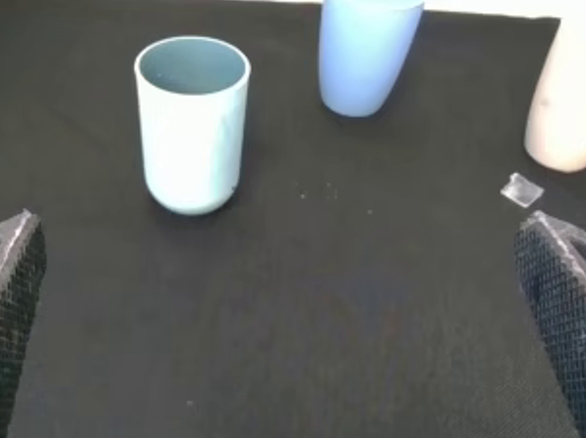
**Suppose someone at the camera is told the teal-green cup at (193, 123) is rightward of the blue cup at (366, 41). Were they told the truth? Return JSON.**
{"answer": "no"}

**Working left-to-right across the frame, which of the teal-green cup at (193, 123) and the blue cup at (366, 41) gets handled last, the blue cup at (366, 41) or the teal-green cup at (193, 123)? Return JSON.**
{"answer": "the blue cup"}

